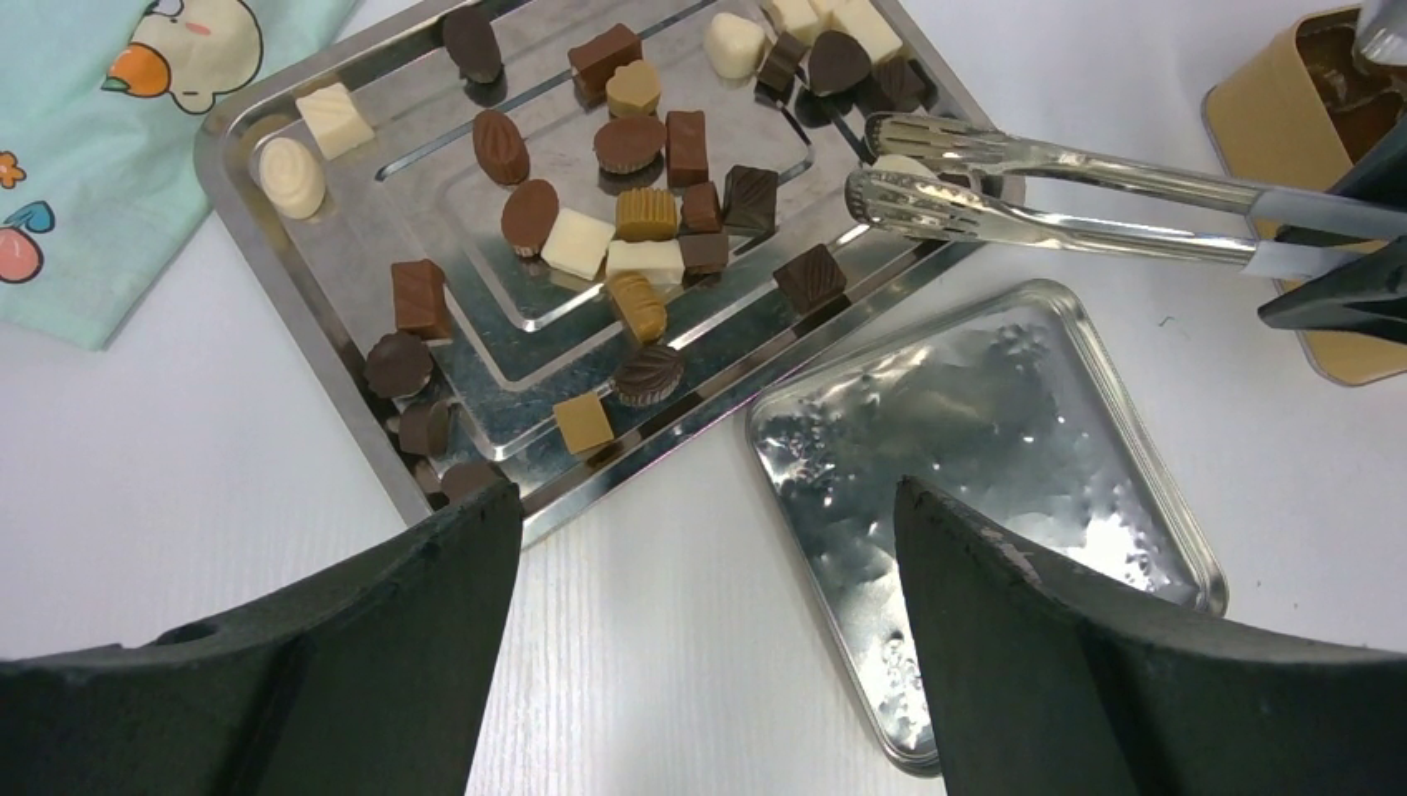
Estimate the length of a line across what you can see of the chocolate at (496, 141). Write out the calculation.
Actual size ~ 3.8 cm
Opposite edges: (481, 111), (516, 182)
Size in the image = sqrt((516 - 481)**2 + (182 - 111)**2) = 79 px
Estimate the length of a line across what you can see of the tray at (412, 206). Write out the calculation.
Actual size ~ 25.0 cm
Opposite edges: (312, 366), (738, 84)
Size in the image = sqrt((738 - 312)**2 + (366 - 84)**2) = 511 px
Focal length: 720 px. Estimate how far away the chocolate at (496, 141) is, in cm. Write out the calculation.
Distance = focal length * actual size / size in the image = 720 * 3.8 / 79 = 34.6 cm
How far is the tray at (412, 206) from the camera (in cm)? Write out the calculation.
Distance = focal length * actual size / size in the image = 720 * 25.0 / 511 = 35.2 cm
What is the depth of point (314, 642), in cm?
7.2
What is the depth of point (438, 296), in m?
0.328
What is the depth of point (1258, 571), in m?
0.349
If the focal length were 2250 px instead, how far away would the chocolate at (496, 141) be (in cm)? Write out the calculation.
Distance = focal length * actual size / size in the image = 2250 * 3.8 / 79 = 108.2 cm
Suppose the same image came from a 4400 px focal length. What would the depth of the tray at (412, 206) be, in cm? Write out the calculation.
Distance = focal length * actual size / size in the image = 4400 * 25.0 / 511 = 215.3 cm
